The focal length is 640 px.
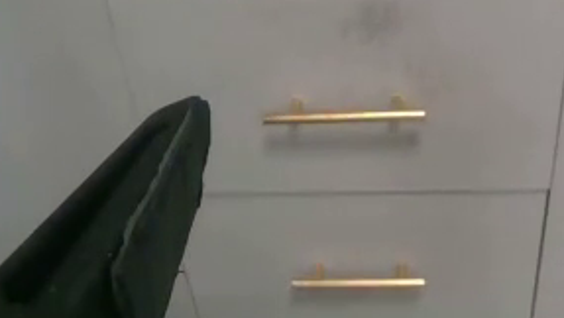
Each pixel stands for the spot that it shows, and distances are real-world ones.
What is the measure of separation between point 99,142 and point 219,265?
19.5 cm

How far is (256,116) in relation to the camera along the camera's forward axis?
0.611 m

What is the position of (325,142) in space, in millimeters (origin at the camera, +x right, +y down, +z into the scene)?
(43, -16, 617)

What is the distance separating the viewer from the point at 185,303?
0.815 m

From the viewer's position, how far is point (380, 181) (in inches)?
25.15

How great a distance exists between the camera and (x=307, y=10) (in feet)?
1.749

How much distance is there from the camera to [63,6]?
1.869ft

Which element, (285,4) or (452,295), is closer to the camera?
(285,4)

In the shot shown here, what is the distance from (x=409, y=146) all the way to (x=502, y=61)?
0.123 metres

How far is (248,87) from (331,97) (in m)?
0.074

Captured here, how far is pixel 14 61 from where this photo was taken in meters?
0.615

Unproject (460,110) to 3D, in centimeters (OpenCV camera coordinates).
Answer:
(16.3, -4.4, 56.9)

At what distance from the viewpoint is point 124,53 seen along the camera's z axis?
59.0cm

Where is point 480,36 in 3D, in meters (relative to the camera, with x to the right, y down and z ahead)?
(0.167, -0.104, 0.521)

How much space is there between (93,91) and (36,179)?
0.139m

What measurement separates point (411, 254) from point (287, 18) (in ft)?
1.002

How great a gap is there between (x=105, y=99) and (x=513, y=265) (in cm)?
45.6

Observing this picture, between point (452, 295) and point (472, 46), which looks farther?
point (452, 295)

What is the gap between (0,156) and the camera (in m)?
0.691

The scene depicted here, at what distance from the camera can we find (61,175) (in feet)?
2.283
